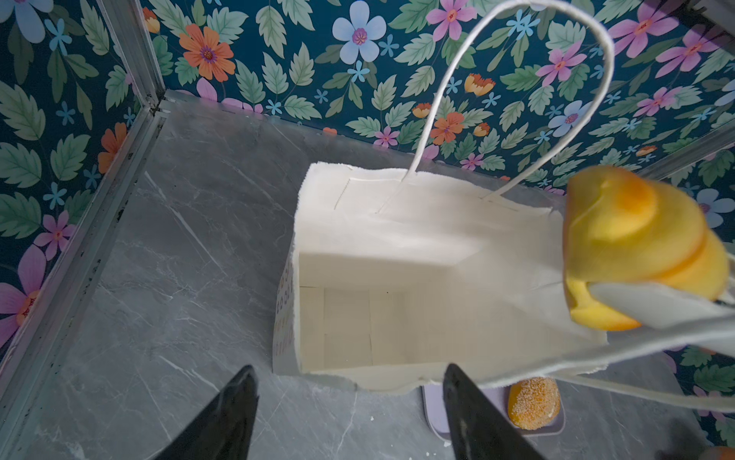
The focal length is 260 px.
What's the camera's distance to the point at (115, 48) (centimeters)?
40.7 cm.
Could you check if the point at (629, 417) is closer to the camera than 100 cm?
Yes.
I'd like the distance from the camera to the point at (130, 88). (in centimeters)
46.2 cm.
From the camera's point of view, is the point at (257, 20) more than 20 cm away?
Yes.
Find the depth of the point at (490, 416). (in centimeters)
6.8 cm.
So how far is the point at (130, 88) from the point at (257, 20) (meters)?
0.264 m.
